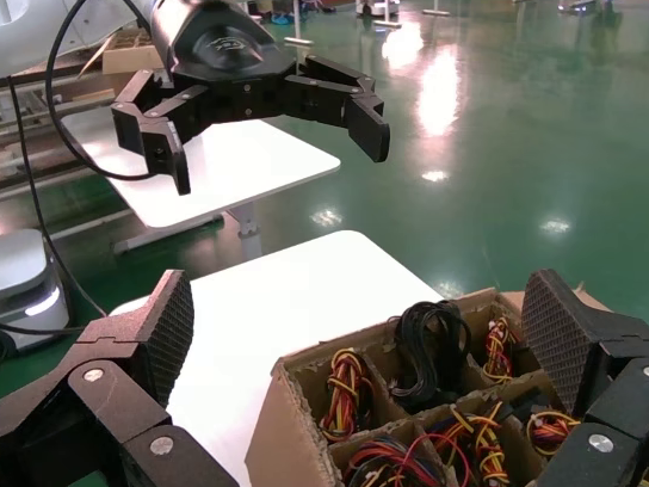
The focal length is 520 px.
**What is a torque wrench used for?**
It is used to tighten a bolt or nut to a set amount of torque.

**Of the two, the white table at pixel column 291, row 299 and pixel column 587, row 122, which one is farther back?**
Pixel column 587, row 122.

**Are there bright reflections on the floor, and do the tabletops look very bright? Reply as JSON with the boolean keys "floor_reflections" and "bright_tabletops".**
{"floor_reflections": true, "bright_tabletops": true}

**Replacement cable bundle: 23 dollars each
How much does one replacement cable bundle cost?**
One replacement cable bundle costs 23 dollars.

**What distance separates the box at pixel column 285, row 443 from the camera? Roughly is fine.**
The depth is 0.4 m.

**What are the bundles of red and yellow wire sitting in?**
They are in the compartments of a cardboard box.

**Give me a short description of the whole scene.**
The view looks past two dark gripper jaws toward white tables and a divided cardboard box holding bundles of cable. Another robot arm with a black gripper reaches in from the upper left. The shiny green floor of a large indoor space fills the background.

